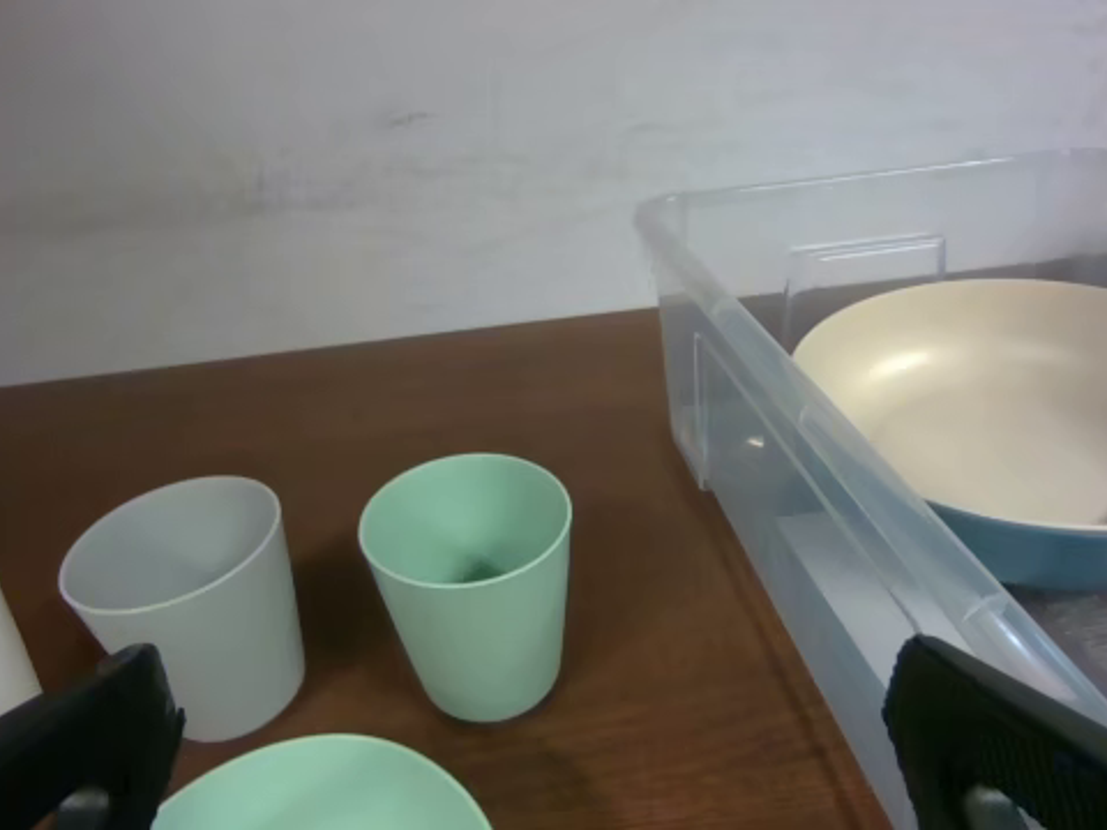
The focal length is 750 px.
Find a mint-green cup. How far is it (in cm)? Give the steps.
Location: (469, 519)
Opposite edges: (465, 455), (465, 718)
Size in pixels = 718 - 455 = 263 px
Physical size: about 10.1 cm
Depth = focal length * physical size / size in pixels = 750 * 10.1 / 263 = 28.8 cm
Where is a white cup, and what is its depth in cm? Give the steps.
Location: (176, 572)
Opposite edges: (131, 500), (291, 697)
Size in pixels = sqrt((291 - 131)^2 + (697 - 500)^2) = 254 px
Physical size: about 10.1 cm
Depth = focal length * physical size / size in pixels = 750 * 10.1 / 254 = 29.8 cm
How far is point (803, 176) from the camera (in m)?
0.599
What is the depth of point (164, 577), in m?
0.307
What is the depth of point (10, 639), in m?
0.261
